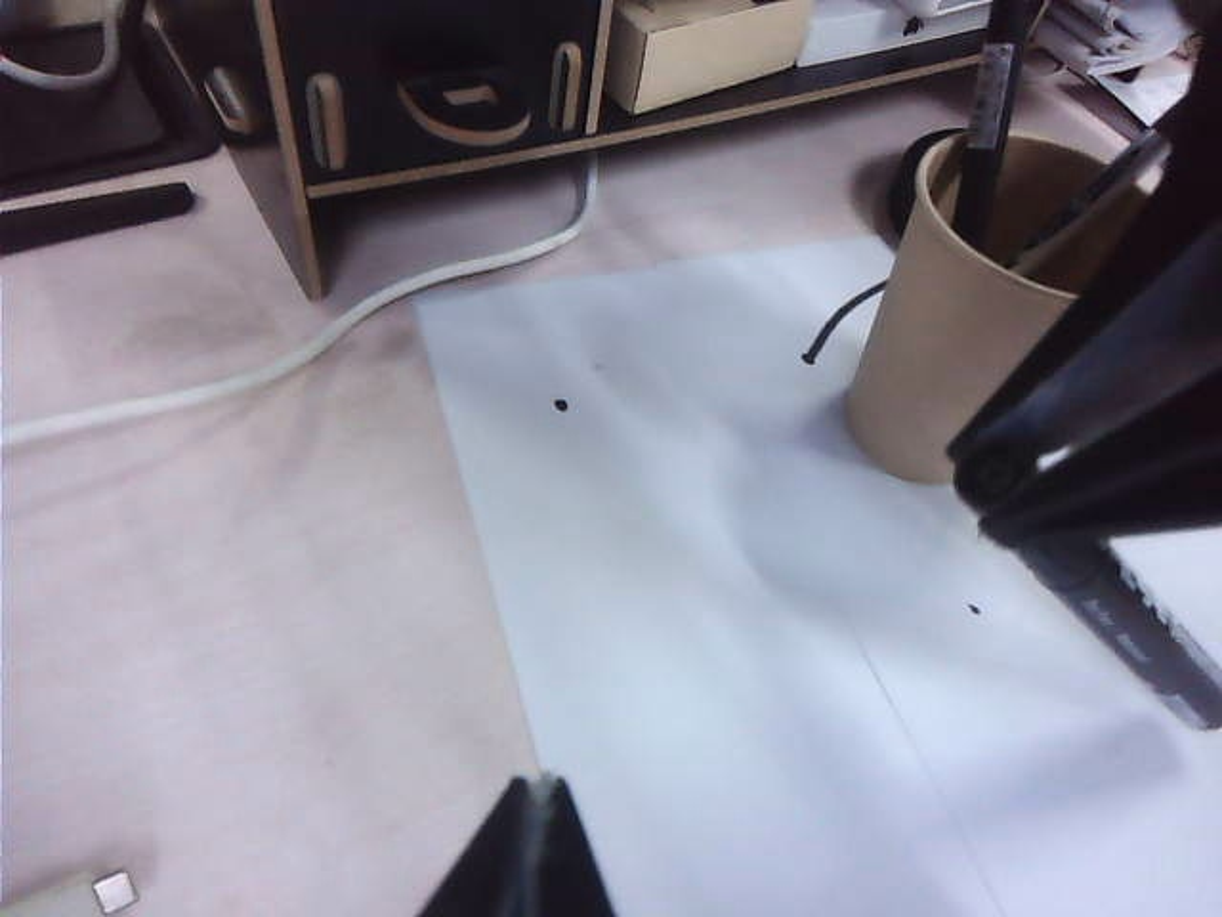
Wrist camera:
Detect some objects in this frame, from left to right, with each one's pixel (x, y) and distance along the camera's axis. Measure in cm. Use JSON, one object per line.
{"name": "black bar", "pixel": [21, 230], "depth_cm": 29.9}
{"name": "white cable", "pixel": [105, 69], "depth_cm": 35.9}
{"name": "black desk organizer", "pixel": [146, 117], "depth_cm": 35.0}
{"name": "black desk organizer", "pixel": [323, 104], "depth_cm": 25.1}
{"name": "cardboard box", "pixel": [661, 52], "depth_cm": 31.2}
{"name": "white paper sheet", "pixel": [772, 671], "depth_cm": 24.5}
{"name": "brown paper cup", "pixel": [951, 323], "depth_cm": 24.0}
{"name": "black marker", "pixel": [999, 69], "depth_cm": 24.4}
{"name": "black marker", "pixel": [1152, 146], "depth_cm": 24.7}
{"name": "white paper sheet", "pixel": [1163, 83], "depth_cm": 50.6}

